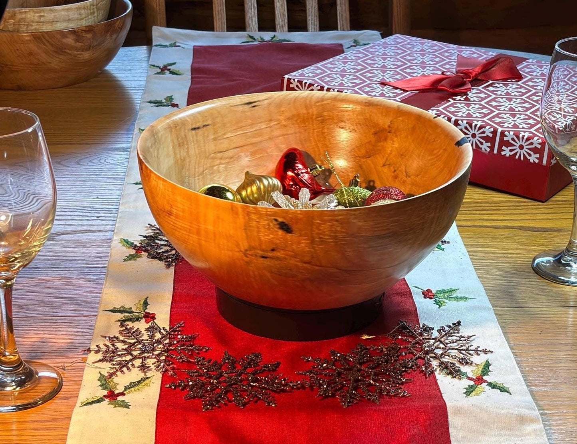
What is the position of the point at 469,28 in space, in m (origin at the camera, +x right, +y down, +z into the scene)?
(0.68, -0.73, 2.53)

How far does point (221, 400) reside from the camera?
505 mm

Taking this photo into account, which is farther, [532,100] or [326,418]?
[532,100]

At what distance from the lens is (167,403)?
19.8 inches

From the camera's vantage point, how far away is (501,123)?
2.86 ft

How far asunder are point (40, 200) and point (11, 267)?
0.05 m

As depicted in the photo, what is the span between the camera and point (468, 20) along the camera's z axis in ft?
8.23

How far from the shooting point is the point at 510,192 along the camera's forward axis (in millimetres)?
868

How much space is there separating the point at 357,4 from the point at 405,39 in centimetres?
123

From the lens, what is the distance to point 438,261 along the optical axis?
0.71m

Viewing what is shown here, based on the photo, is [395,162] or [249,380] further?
[395,162]

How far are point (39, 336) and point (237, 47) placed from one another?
94 centimetres

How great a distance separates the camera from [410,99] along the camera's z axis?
971mm

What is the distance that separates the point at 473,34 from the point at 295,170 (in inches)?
81.9

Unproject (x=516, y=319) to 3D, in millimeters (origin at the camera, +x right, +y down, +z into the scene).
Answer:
(213, 91, 626)

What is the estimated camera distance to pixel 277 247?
474mm

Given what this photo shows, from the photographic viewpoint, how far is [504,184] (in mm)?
870

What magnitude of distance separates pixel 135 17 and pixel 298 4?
1.92 feet

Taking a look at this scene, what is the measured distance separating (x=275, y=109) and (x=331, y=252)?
0.29 metres

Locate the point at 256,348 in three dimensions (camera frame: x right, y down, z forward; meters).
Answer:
(-0.03, 0.11, 0.56)

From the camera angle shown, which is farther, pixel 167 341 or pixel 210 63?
pixel 210 63

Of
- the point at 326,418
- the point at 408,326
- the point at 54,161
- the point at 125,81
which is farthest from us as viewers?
the point at 125,81

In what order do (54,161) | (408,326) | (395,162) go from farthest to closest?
(54,161) → (395,162) → (408,326)
